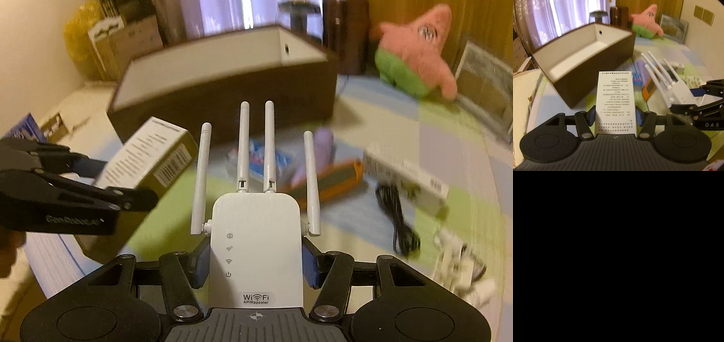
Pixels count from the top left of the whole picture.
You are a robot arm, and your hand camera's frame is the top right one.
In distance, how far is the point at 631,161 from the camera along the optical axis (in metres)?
0.039

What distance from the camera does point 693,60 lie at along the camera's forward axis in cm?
43.2

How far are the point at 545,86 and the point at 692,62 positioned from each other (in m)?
0.713

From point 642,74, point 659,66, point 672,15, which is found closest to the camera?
point 659,66

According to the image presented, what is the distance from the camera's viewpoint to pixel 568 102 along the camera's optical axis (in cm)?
23.1

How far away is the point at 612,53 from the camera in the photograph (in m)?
0.286

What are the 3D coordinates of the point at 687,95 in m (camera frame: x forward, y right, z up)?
(0.159, 0.143, -0.024)

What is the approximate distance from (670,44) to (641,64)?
34.8 centimetres

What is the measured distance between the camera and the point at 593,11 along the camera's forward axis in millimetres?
433

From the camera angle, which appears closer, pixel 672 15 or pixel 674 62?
pixel 674 62

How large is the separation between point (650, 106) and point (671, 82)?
117mm

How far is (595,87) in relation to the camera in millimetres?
309

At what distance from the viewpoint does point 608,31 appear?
1.378ft

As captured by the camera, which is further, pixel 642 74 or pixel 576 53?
pixel 576 53

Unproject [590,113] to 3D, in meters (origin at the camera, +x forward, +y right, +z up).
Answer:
(0.111, -0.030, -0.036)

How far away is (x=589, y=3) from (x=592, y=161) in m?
1.568

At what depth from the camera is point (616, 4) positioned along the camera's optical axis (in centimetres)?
45.9
